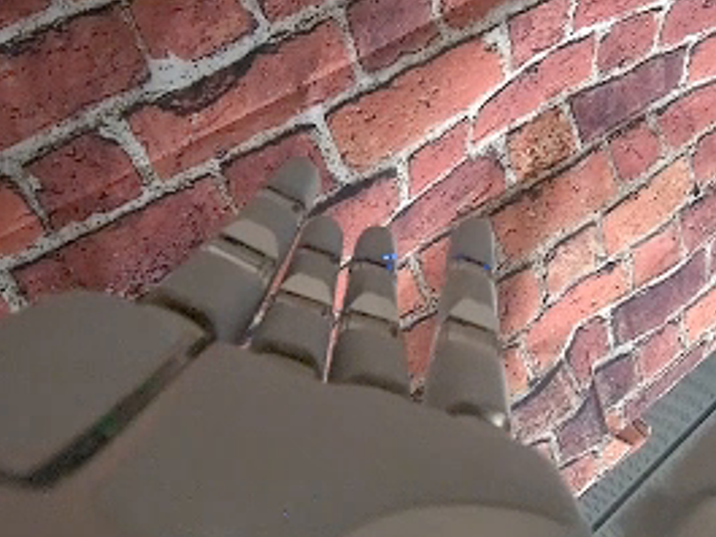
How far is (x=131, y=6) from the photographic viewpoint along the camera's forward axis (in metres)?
0.492

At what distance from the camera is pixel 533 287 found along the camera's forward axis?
682 mm

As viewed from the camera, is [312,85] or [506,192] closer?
[312,85]

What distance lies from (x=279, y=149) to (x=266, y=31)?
9.1cm

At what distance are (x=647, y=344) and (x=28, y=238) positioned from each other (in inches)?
29.17

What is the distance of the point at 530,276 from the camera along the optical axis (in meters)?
0.678

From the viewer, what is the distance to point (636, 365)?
0.806m

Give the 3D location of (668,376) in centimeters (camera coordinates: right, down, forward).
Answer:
(46.3, 14.8, 84.3)

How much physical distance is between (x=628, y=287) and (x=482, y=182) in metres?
0.268

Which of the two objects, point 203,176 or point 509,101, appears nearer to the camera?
point 203,176

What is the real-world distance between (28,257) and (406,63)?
356mm

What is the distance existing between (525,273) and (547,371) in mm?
121

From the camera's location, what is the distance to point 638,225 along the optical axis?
0.750m

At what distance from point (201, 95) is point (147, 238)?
0.120 metres

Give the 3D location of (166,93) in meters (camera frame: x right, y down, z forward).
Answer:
(-0.151, -0.132, 0.504)

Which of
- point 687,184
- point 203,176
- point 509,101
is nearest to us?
point 203,176

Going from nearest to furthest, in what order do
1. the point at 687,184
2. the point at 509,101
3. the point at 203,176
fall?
the point at 203,176 → the point at 509,101 → the point at 687,184

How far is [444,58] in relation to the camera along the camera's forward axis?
1.807ft

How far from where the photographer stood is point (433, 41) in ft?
1.793

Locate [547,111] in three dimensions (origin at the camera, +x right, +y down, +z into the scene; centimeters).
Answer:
(22.1, -16.8, 66.8)

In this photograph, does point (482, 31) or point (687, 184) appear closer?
point (482, 31)

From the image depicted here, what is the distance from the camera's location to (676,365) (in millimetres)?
846

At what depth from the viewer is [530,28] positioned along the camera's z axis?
0.575m
